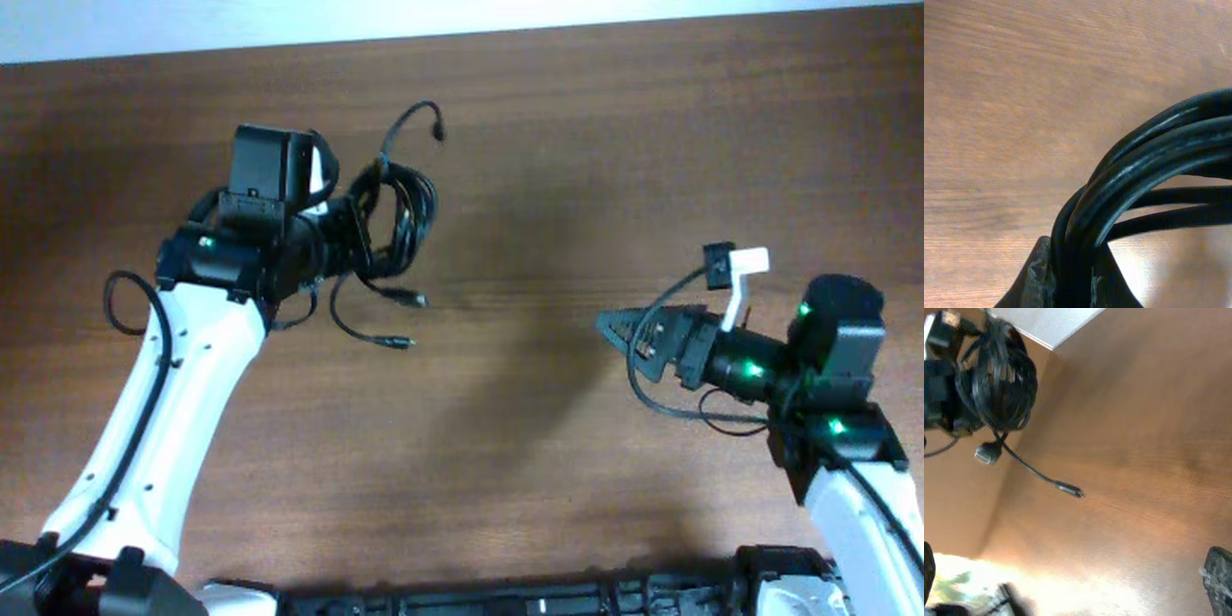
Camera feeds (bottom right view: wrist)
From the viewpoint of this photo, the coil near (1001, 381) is twenty-five centimetres away.
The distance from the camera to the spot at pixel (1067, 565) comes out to forty-six centimetres.
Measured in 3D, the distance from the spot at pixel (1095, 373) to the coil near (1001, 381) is forty-two centimetres.
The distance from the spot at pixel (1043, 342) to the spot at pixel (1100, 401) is fifty-seven centimetres.
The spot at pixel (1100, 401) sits fifty-seven centimetres from the camera.
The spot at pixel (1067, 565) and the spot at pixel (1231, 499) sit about twenty-nine centimetres from each other.
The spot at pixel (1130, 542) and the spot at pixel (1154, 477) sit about nine centimetres from each other.
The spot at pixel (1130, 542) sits thirty-six centimetres from the camera.
